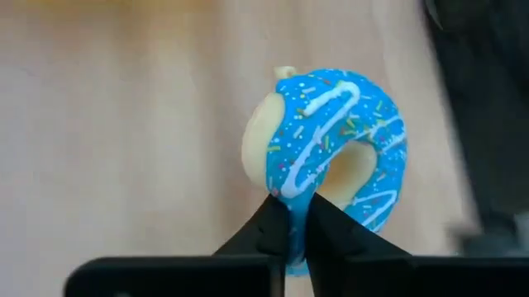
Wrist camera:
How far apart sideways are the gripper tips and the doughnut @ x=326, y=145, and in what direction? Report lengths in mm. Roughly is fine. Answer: 10 mm right.
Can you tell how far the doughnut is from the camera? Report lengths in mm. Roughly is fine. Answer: Around 90 mm.
